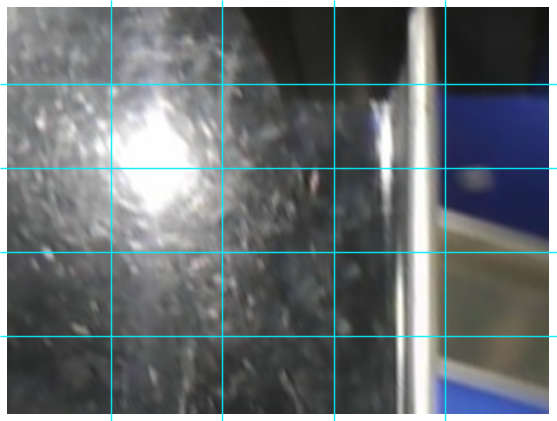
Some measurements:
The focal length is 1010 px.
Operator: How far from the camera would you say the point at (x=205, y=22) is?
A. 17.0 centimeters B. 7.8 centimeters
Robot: A.
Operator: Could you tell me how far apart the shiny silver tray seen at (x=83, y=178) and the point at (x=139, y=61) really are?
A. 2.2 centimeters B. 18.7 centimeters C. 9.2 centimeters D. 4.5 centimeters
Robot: A.
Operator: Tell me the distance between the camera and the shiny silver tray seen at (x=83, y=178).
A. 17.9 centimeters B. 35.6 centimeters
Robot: A.
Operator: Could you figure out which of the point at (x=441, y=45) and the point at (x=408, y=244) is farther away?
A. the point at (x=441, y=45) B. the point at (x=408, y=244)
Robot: B.
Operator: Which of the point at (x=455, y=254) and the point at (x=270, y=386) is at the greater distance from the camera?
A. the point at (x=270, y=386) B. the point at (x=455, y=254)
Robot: B.
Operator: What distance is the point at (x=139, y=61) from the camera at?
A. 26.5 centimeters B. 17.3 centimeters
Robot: B.
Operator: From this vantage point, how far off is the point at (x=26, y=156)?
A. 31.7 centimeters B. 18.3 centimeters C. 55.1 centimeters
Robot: B.
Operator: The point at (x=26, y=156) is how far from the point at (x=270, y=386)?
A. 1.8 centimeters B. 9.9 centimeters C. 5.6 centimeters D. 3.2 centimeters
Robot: C.
